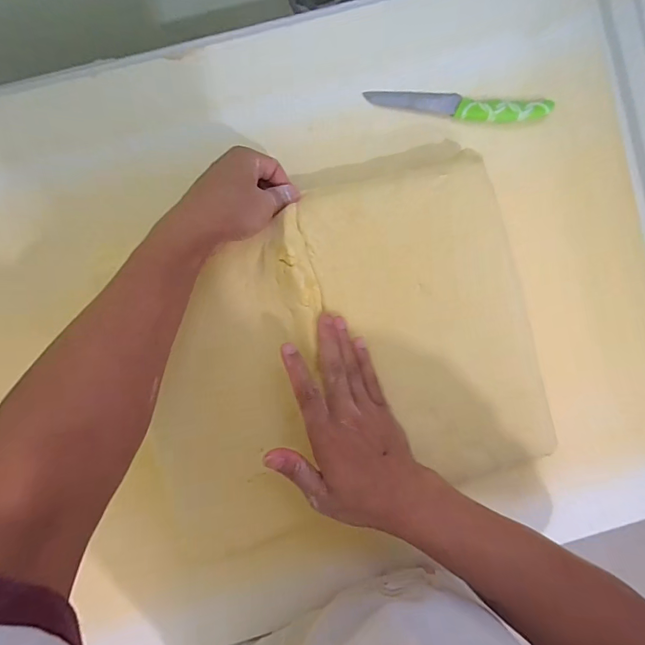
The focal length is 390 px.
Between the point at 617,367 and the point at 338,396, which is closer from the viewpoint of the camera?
the point at 338,396

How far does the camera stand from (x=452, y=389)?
14.16 inches

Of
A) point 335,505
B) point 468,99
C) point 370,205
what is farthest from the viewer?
point 468,99

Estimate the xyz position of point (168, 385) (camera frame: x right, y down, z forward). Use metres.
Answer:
(-0.136, 0.056, 0.340)

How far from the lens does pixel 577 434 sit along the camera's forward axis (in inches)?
16.96

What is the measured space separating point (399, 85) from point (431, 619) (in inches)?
18.37

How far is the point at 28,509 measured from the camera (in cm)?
20.1

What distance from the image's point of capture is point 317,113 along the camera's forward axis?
407mm

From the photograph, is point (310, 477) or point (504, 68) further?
point (504, 68)

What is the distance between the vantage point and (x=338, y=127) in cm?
41.1

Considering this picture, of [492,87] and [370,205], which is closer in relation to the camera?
[370,205]

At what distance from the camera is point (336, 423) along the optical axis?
30.0 centimetres

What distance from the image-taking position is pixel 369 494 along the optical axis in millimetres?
295

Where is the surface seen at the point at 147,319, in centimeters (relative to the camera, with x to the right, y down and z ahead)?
(-11.5, -0.2, 25.3)

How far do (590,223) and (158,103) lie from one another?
1.569ft

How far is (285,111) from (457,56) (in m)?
0.19

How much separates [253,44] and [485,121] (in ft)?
0.82

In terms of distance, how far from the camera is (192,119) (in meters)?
0.40

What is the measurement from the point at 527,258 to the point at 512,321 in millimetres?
103

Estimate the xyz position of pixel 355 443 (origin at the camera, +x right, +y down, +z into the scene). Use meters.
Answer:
(0.025, 0.093, 0.299)

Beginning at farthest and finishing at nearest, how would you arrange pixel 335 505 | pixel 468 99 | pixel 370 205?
pixel 468 99 → pixel 370 205 → pixel 335 505

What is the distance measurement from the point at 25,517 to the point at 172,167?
0.33 metres

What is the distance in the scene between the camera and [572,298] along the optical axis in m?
0.43
